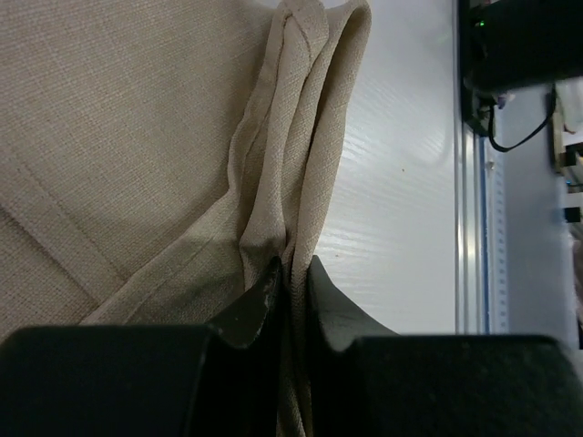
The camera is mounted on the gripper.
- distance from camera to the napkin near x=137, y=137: 11.7 centimetres
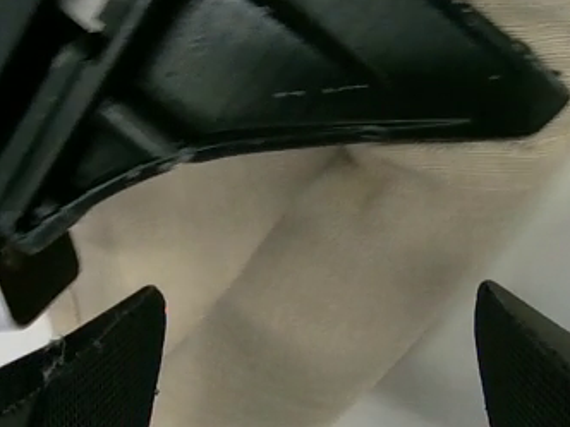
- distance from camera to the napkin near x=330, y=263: 17.8 centimetres
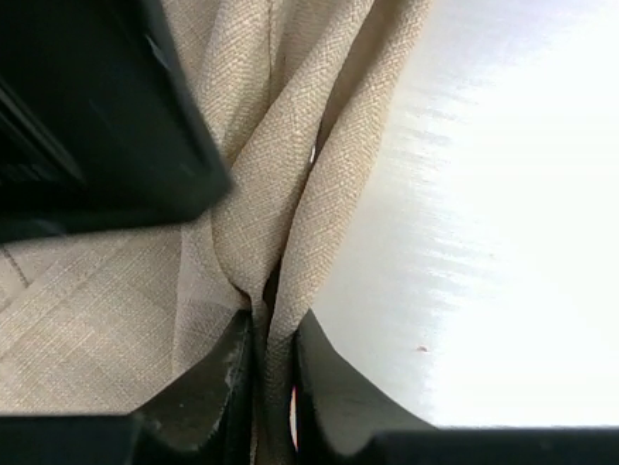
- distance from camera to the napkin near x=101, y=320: 16.1 centimetres
